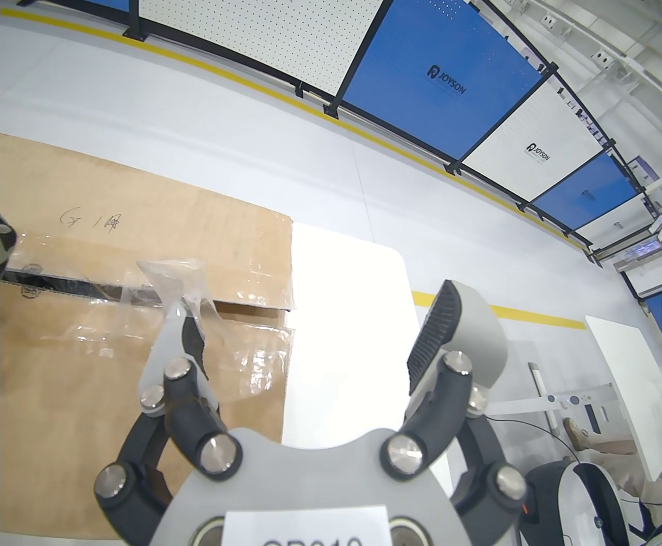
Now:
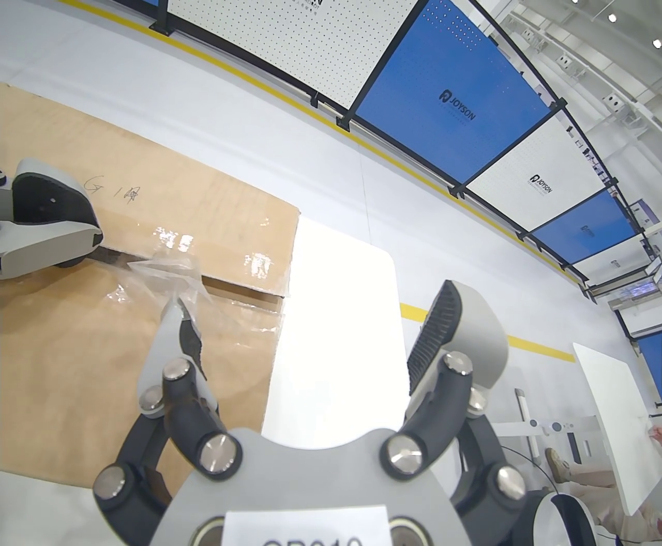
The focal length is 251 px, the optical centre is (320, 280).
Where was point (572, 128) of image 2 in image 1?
[563, 90]
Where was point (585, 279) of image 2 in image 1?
[589, 244]
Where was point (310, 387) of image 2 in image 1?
[334, 402]
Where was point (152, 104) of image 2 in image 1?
[135, 115]
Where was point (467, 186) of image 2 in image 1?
[463, 162]
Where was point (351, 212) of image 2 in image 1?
[349, 203]
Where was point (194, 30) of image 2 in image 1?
[168, 32]
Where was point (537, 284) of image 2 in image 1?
[541, 254]
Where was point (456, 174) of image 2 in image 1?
[451, 151]
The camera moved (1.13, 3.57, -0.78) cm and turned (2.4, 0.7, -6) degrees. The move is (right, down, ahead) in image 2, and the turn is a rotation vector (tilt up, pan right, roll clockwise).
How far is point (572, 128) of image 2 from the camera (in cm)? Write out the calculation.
Match in image 1: (563, 90)
Lens distortion: too large to triangulate
Depth ≈ 201.5 cm
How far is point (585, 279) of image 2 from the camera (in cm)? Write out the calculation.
Match in image 1: (589, 244)
Lens distortion: too large to triangulate
Depth ≈ 383.8 cm
